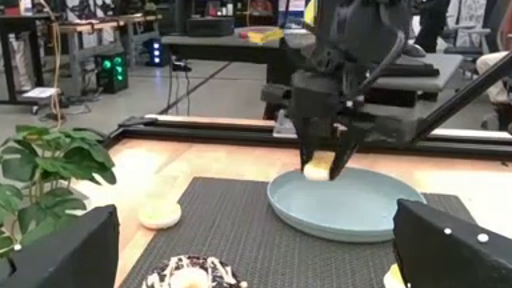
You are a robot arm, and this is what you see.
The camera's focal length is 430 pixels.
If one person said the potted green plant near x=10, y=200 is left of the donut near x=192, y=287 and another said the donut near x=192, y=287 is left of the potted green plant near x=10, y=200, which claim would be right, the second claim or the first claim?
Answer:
The first claim.
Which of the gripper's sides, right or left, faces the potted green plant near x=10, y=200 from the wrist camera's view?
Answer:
Left.
